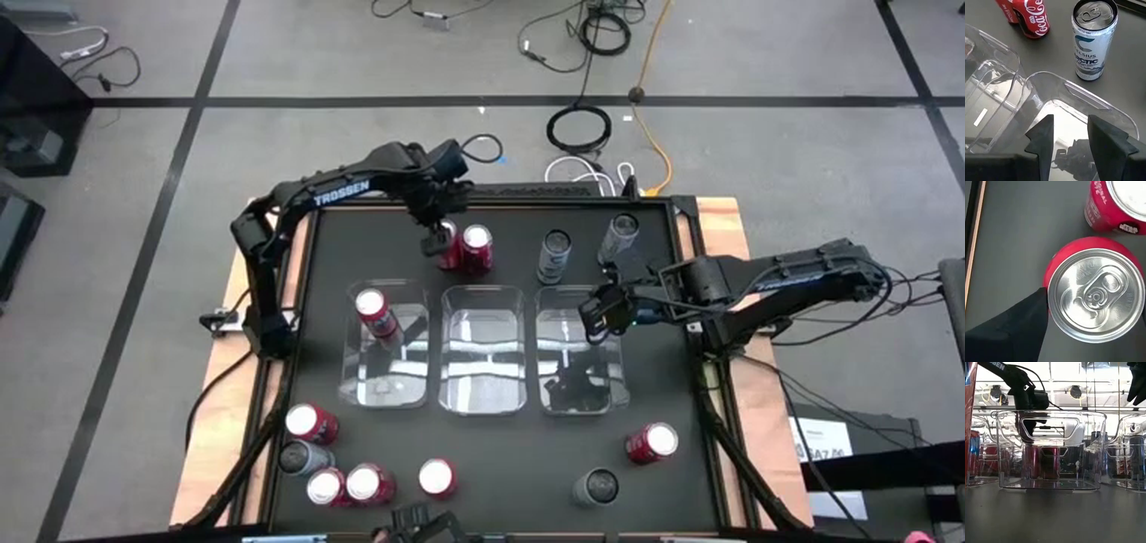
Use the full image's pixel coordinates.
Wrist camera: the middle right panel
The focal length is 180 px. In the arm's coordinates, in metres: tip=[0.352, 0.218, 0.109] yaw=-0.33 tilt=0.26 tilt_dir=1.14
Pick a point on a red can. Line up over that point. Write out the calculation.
Red can: at (1094, 295)
Spot straight below the gripper: (1099, 295)
Error right in the image ≈ -0.005 m
Error up in the image ≈ 0.005 m
Image right, in the arm's axes = (cos(yaw), sin(yaw)) = (cos(-0.33), sin(-0.33)) = (0.946, -0.324)
Image up, in the arm's axes = (-sin(yaw), cos(yaw)) = (0.324, 0.946)
Move = error right × image right + error up × image up = -0.005 × (0.946, -0.324) + 0.005 × (0.324, 0.946) = (-0.003, 0.006) m
Target = tip + move = (0.352, 0.218) + (-0.003, 0.006) = (0.349, 0.224) m
Distance to move = √((-0.003)² + 0.006²) = 0.007 m
Already lined up (within 0.02 m)? 0.007 < 0.02, so yes
